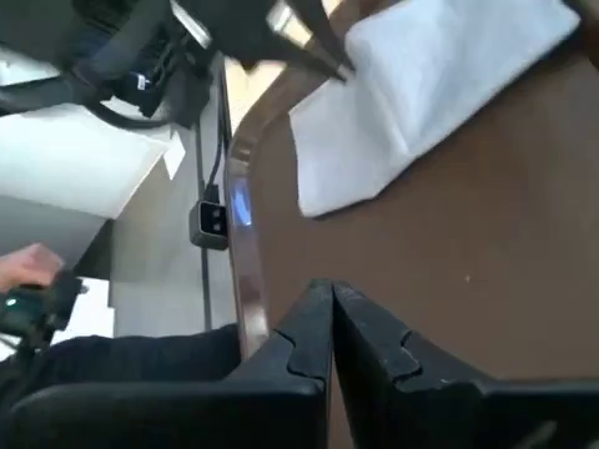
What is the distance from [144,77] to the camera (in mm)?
830

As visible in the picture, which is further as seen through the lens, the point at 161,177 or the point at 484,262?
the point at 161,177

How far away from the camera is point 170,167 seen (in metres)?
3.209

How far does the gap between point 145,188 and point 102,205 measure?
57.7 centimetres

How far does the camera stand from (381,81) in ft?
1.092

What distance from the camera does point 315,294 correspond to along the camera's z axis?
3.73 inches

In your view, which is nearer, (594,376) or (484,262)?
(594,376)

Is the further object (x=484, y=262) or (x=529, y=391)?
(x=484, y=262)

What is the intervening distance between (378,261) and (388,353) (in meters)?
0.245

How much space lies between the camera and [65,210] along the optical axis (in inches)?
148.03

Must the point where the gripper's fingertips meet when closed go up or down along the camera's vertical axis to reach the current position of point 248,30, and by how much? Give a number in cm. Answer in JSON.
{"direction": "up", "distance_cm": 13.6}

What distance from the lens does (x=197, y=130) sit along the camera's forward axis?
2937 mm

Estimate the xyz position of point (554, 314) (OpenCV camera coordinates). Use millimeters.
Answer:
(133, 47, 211)

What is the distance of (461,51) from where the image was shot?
0.929ft

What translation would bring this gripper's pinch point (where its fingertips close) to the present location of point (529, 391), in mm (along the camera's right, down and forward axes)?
(10, -4, -74)

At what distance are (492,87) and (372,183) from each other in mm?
107

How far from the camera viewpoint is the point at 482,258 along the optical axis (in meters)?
0.247

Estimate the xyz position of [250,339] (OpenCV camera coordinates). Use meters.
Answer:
(-0.047, 0.110, 0.384)

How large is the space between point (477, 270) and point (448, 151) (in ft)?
0.280

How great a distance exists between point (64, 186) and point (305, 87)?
374.4cm

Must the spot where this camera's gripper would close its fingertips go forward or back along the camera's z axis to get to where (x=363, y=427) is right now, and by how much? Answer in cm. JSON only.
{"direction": "back", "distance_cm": 3.5}

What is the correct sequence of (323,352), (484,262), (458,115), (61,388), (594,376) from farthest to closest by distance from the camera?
(458,115)
(484,262)
(594,376)
(323,352)
(61,388)

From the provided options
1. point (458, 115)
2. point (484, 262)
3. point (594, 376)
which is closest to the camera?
point (594, 376)

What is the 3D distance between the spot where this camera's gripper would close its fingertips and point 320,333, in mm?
36

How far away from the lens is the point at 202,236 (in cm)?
44.6

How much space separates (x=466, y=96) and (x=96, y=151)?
3.551 m

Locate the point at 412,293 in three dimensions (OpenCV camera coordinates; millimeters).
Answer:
(78, 48, 279)
